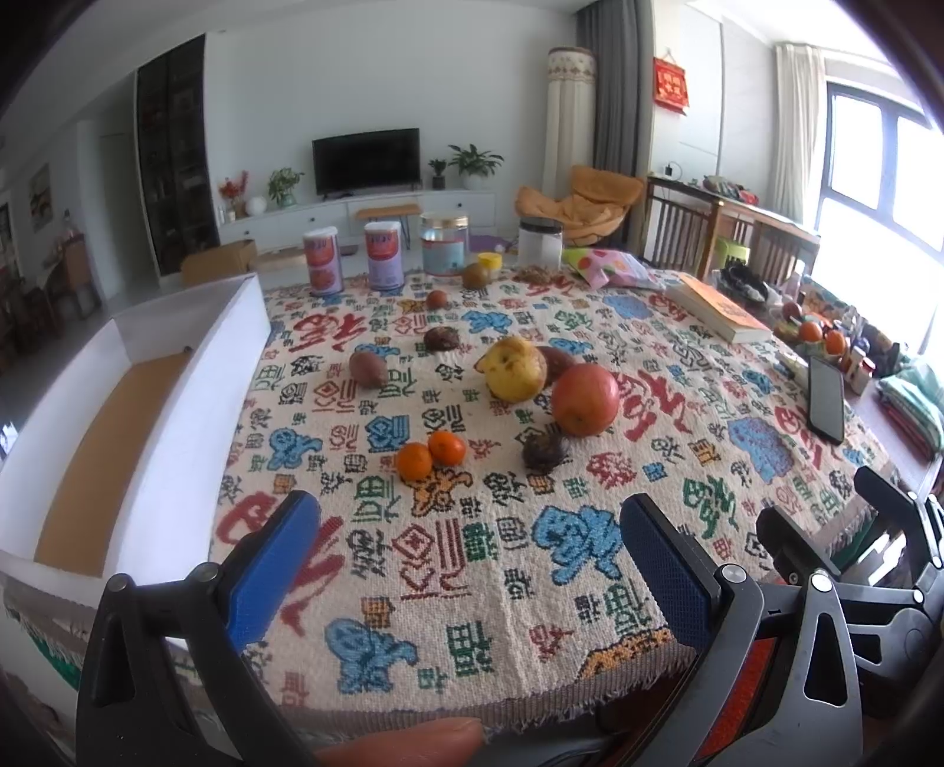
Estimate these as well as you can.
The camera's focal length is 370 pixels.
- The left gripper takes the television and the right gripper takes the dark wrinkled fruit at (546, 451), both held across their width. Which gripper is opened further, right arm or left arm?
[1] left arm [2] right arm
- 1
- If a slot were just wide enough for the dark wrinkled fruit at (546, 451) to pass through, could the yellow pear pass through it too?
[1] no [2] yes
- 1
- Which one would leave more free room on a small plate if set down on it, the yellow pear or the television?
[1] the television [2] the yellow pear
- 2
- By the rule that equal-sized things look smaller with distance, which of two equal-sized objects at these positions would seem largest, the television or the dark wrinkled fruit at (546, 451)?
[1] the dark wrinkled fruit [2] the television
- 1
